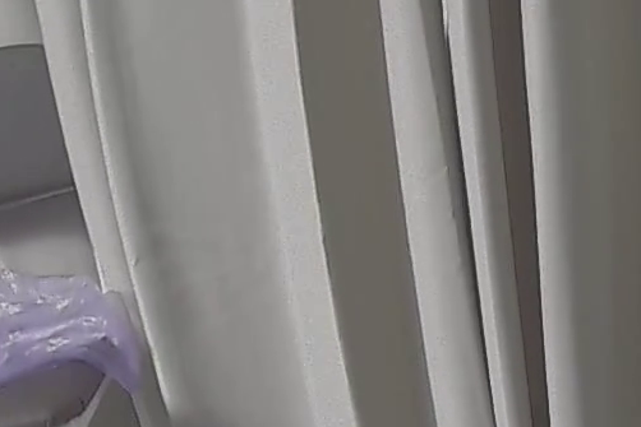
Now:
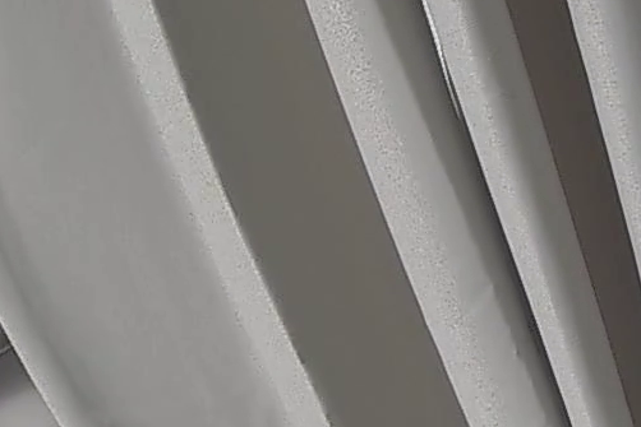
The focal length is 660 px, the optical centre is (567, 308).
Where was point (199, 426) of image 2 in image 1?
[217, 256]
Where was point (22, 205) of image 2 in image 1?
[143, 69]
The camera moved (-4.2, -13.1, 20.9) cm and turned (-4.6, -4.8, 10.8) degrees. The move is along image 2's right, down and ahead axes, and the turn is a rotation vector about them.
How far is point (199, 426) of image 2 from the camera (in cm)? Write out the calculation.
Match in image 1: (217, 256)
Lens distortion: too large to triangulate
Estimated depth ≈ 45.8 cm
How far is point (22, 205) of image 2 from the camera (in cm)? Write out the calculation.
Match in image 1: (143, 69)
Lens distortion: too large to triangulate
Estimated depth ≈ 36.1 cm
